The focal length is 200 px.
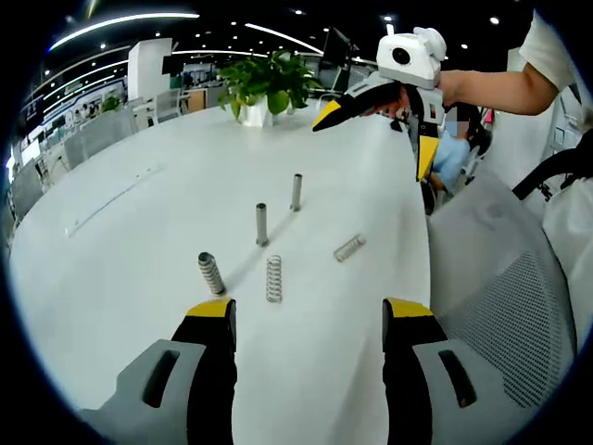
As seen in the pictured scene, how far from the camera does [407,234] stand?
0.287 metres

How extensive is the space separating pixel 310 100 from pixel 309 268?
5.499ft

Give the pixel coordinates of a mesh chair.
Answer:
(500, 307)

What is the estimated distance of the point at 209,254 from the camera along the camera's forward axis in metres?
0.147

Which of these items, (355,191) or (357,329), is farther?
(355,191)

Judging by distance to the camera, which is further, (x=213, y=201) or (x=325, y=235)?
(x=213, y=201)

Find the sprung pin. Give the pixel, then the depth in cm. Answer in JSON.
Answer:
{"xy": [210, 273], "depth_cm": 15.1}

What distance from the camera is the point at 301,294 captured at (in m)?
0.193

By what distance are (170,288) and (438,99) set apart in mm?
370

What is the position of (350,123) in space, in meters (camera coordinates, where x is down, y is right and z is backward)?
(-0.466, 0.226, -0.890)

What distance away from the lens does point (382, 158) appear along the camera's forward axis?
1.767ft

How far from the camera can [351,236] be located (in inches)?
10.54

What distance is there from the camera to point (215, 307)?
8.8 cm

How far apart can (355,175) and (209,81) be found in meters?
6.502

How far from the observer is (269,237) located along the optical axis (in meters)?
0.248

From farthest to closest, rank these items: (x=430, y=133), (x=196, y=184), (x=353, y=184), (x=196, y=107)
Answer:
(x=196, y=107) → (x=353, y=184) → (x=196, y=184) → (x=430, y=133)

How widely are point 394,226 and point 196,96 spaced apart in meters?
4.984

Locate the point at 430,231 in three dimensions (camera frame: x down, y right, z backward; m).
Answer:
(0.026, 0.229, -0.309)

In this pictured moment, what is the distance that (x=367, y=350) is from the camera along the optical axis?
14.9 cm
